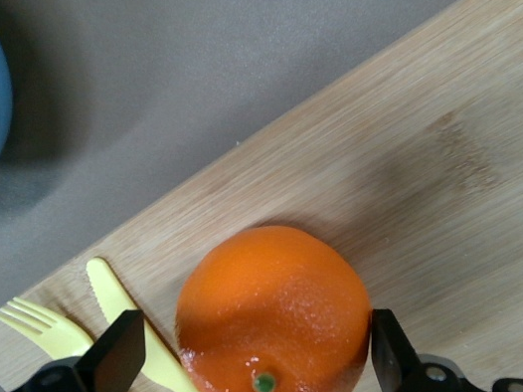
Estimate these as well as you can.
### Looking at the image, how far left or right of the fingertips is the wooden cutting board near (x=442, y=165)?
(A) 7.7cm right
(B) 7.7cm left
A

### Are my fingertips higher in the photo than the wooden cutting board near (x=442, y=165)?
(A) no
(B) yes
A

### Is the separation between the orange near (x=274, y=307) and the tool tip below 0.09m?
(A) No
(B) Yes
B

